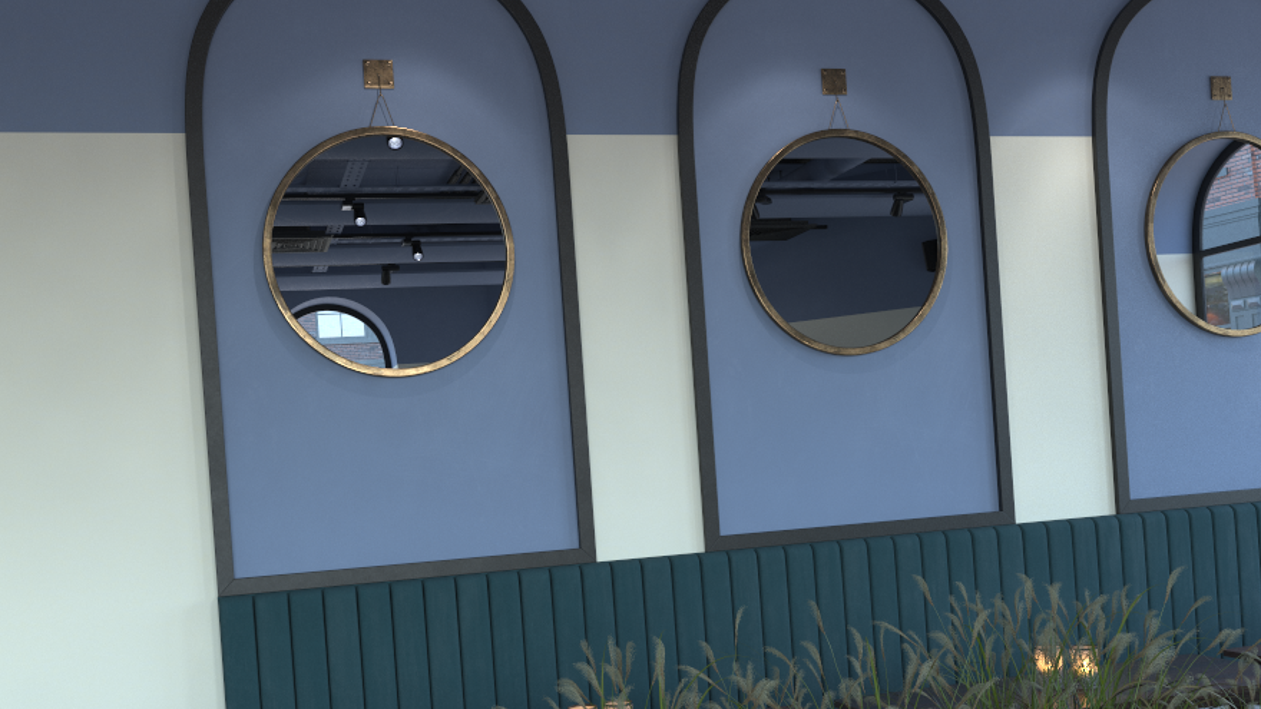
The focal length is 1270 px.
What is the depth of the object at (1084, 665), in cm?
369.2
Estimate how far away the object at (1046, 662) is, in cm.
373.5
